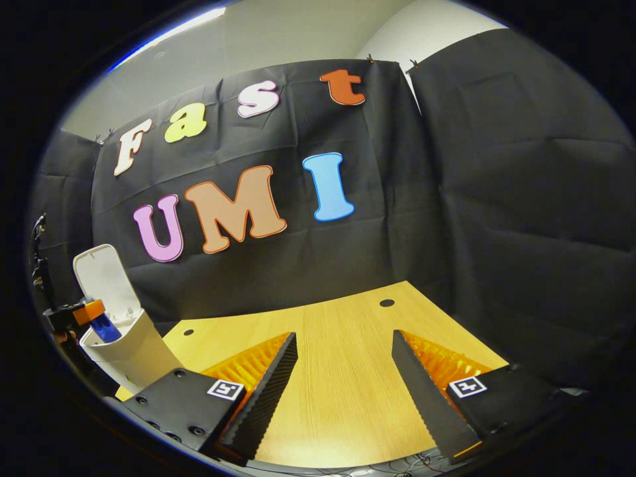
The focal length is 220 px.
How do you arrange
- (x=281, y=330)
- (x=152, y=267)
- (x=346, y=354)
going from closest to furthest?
1. (x=346, y=354)
2. (x=281, y=330)
3. (x=152, y=267)

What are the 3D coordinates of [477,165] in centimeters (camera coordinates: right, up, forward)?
(54.4, 31.1, 57.3)

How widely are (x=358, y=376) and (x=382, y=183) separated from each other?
754mm

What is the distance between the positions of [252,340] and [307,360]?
240mm

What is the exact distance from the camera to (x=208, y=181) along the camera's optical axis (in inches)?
30.89

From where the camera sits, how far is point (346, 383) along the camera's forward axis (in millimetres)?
385

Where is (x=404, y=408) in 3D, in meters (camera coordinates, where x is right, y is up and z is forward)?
(0.158, -0.364, 0.266)

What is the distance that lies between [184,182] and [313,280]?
0.73 metres

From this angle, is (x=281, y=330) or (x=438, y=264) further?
(x=438, y=264)

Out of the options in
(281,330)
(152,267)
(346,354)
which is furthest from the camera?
(152,267)

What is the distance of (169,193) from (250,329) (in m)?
0.73

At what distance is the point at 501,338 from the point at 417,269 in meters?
0.54

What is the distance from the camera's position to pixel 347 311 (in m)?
0.73

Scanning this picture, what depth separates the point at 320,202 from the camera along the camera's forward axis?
818 millimetres

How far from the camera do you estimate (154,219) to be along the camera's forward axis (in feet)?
2.53

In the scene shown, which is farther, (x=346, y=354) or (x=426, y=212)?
(x=426, y=212)

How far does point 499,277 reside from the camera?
0.58 metres

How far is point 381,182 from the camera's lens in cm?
81.3

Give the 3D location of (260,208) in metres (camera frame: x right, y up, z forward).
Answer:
(-0.219, 0.134, 0.811)

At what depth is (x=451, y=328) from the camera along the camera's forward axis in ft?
1.55

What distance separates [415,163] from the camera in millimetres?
797

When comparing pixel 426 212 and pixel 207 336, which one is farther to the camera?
pixel 426 212

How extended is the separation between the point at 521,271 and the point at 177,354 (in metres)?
1.25
